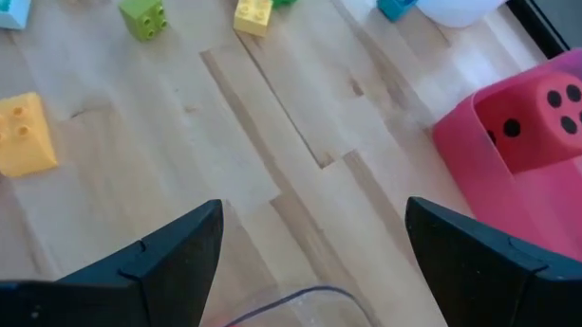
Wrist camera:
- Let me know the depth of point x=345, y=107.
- 31.6 cm
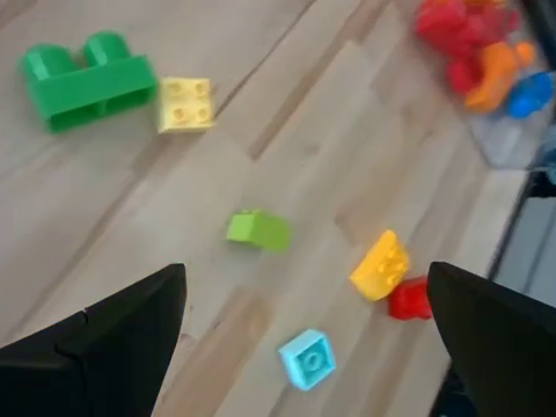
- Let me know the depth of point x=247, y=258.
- 28.2 cm
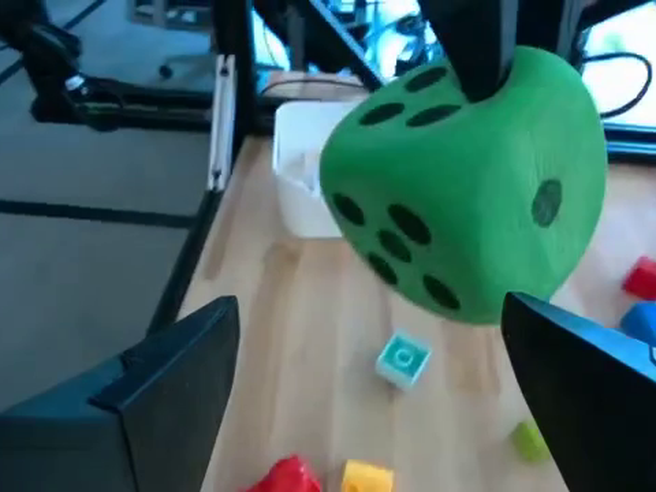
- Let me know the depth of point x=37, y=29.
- 54.7 cm
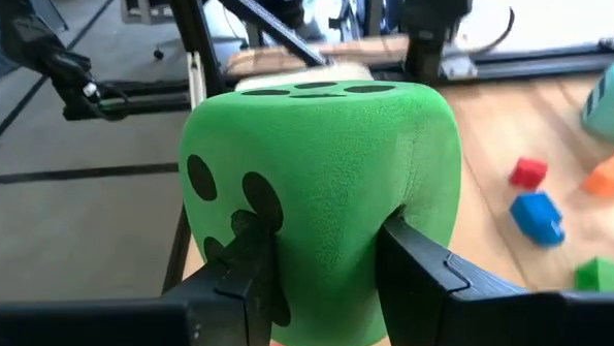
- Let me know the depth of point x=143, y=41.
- 279.8 cm
